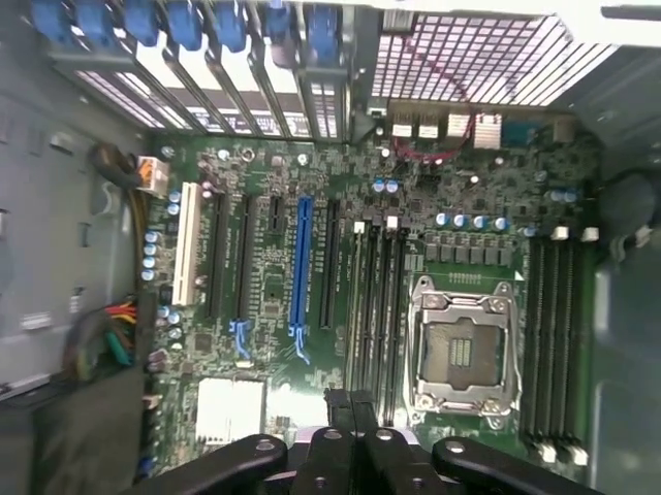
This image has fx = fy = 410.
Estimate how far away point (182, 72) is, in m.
0.202
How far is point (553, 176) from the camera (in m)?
0.290
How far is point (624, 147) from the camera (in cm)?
24.0
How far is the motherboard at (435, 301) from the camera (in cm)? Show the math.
True span ≈ 30.5 cm
Edges: (159, 299), (589, 303)
Span in pixels = √((589 - 159)² + (303 - 299)²) = 430 px
Depth = focal length × true span / span in pixels = 410 × 30.5 / 430 = 29.1 cm
